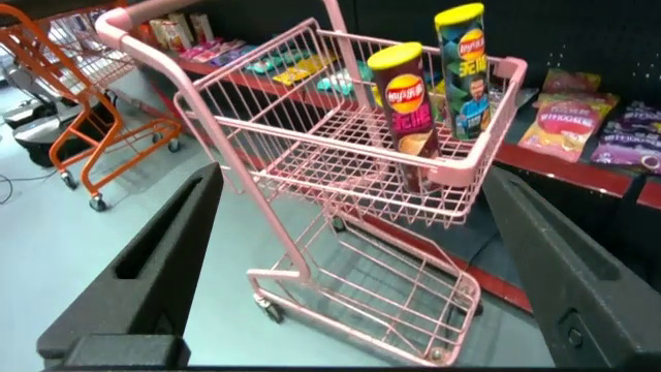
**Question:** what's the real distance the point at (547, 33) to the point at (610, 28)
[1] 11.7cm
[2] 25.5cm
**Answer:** 1

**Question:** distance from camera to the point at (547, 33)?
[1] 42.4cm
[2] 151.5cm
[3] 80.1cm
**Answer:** 3

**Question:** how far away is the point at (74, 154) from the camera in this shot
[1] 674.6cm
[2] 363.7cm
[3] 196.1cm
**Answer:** 3

